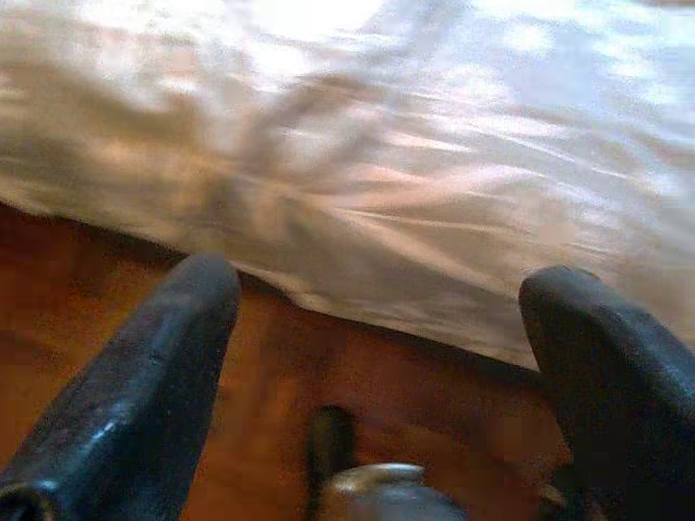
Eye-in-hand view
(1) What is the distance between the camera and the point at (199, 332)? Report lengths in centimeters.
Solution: I'd say 7.4 cm.
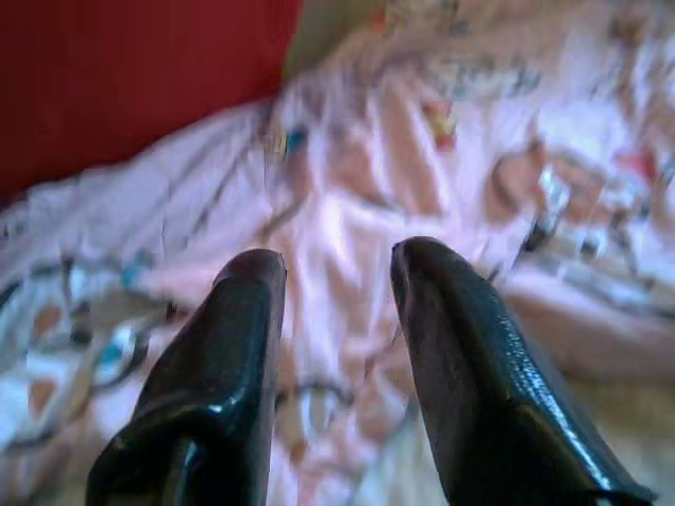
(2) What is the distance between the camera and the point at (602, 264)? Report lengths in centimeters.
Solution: I'd say 38.5 cm.
